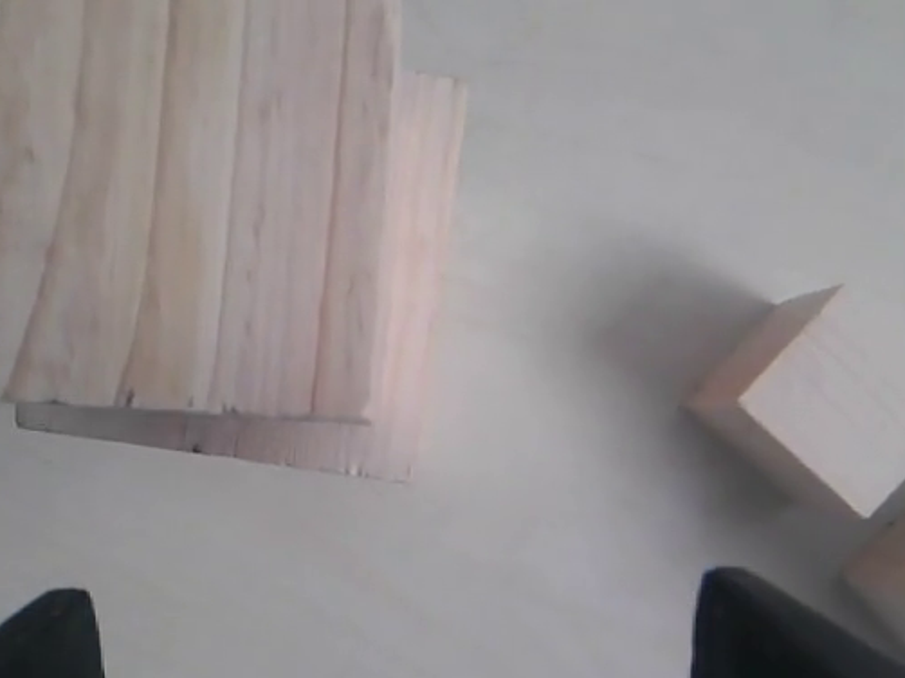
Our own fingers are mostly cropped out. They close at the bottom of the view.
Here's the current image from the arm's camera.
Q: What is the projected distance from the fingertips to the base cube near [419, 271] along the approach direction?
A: 6.7 cm
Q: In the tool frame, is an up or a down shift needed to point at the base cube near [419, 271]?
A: up
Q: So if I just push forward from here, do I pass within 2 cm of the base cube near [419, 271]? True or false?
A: false
